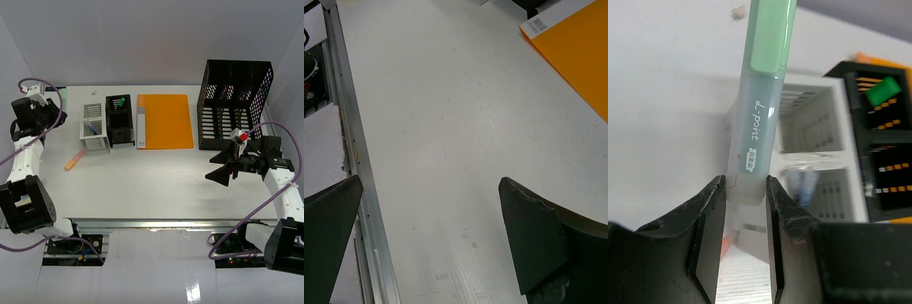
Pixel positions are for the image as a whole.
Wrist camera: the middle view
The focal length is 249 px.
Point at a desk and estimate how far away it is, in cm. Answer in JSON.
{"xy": [440, 114], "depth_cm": 38.6}
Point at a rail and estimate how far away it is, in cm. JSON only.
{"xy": [358, 158], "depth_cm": 41.3}
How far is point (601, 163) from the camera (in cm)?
27.5
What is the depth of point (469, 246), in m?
0.288
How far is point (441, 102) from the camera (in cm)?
39.6
